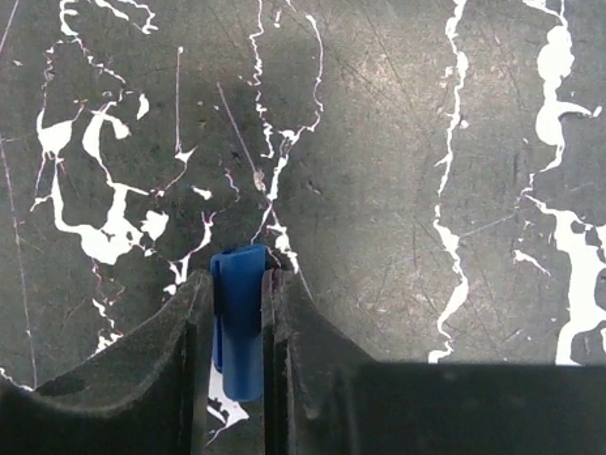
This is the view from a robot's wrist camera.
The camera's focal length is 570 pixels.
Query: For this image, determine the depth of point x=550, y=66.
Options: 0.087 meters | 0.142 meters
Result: 0.142 meters
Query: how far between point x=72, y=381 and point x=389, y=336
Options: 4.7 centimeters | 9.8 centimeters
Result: 9.8 centimeters
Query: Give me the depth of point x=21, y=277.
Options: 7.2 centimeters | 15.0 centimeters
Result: 15.0 centimeters
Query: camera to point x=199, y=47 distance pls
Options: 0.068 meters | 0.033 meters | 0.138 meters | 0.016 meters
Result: 0.138 meters
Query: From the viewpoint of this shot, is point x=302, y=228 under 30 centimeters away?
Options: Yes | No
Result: Yes
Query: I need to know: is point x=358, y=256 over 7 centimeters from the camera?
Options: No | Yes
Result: Yes
